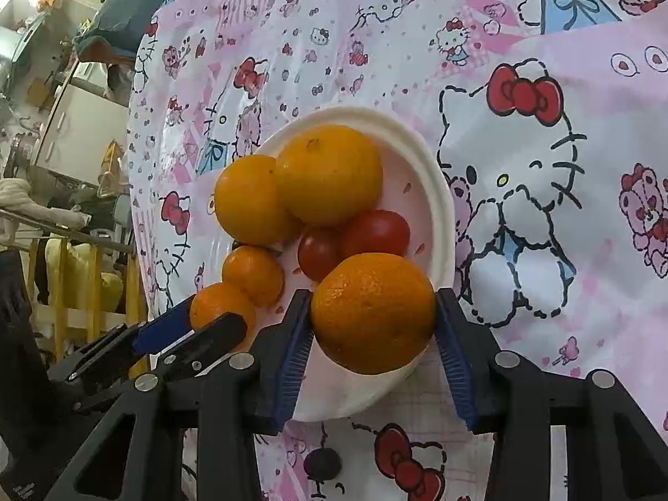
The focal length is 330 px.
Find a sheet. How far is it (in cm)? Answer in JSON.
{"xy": [594, 36], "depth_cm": 13.0}
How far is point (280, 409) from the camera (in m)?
0.065
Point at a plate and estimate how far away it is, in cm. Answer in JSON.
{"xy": [417, 194], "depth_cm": 17.8}
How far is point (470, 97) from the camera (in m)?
0.171
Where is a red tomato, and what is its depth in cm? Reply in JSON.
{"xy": [375, 231], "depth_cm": 17.1}
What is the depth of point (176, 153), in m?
0.324
